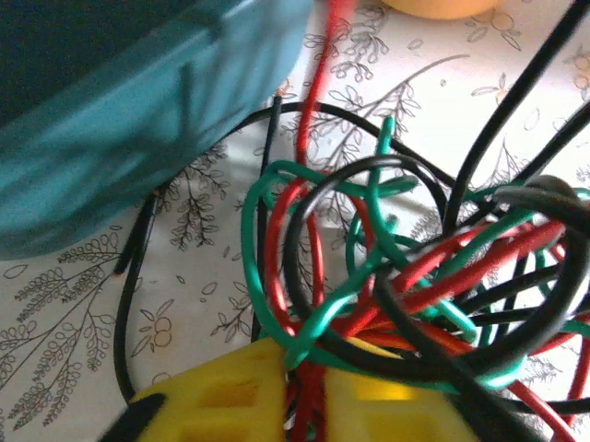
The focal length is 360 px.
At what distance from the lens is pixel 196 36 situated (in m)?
0.062

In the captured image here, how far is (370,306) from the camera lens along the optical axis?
0.240 feet

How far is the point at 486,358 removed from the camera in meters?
0.054

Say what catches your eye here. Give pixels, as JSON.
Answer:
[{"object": "cables", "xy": [387, 276]}]

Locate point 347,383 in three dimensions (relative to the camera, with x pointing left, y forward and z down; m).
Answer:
(-0.009, 0.066, 0.030)

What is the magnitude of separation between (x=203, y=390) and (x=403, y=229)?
0.272 feet

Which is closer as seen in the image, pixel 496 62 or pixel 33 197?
pixel 33 197

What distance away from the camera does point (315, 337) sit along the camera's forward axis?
0.226ft

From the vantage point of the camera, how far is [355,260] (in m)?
0.119

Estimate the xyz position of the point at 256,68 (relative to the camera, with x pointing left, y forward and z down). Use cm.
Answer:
(1.1, 9.3, -4.0)

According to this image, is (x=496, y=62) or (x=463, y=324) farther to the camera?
(x=496, y=62)

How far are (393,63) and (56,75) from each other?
0.122 m

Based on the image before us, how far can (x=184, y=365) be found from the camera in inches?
4.26

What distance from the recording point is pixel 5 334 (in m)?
0.107

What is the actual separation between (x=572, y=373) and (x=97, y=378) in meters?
0.150

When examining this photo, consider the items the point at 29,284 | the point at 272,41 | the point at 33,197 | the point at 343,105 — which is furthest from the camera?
the point at 343,105

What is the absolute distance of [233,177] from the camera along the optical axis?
4.86 inches

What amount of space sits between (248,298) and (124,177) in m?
0.052
